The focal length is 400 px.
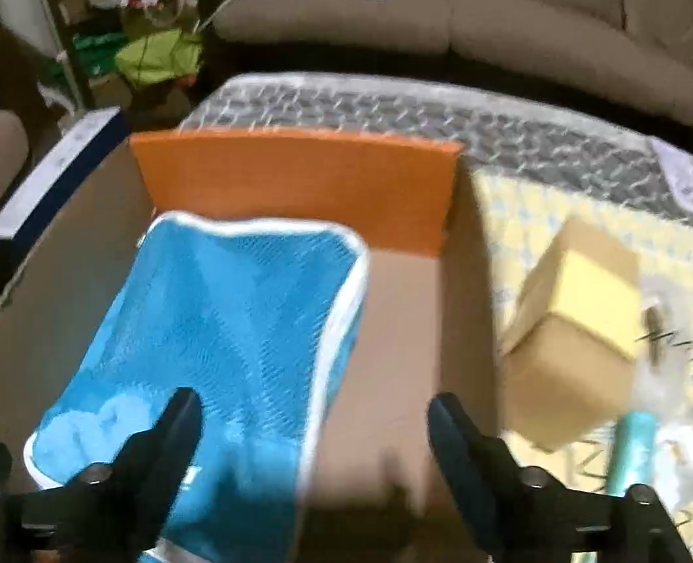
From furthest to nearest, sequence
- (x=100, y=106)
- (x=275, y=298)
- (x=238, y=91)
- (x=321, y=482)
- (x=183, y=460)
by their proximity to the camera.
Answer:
(x=100, y=106) > (x=238, y=91) > (x=275, y=298) > (x=321, y=482) > (x=183, y=460)

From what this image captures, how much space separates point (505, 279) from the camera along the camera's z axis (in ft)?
0.910

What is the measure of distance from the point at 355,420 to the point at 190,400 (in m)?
0.131

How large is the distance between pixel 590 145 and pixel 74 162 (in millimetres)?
848

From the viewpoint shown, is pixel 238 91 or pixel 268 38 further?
pixel 268 38

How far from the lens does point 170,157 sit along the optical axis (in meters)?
0.251

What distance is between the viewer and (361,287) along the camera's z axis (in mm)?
229

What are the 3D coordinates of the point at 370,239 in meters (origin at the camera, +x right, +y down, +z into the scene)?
(0.016, -0.029, 0.277)

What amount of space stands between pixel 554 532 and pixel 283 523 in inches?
5.04

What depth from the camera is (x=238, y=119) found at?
0.420 metres

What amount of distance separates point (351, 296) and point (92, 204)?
177 mm

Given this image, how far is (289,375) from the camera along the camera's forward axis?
0.642ft

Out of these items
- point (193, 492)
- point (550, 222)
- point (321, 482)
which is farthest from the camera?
point (550, 222)

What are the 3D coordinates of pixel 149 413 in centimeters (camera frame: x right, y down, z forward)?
(-10.5, 7.1, 18.9)

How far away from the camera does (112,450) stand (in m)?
0.176

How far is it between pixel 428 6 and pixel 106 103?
1065 mm

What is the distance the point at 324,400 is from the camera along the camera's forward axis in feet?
0.640

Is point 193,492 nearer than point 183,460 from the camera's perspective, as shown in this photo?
No

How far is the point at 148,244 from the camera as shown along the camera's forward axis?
25.6 cm

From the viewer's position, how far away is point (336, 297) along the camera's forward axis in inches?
8.79

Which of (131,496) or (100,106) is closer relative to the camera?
(131,496)

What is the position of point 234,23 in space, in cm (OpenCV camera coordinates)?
(-26.5, -64.3, 81.9)

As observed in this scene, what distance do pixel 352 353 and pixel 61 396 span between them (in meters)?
0.184
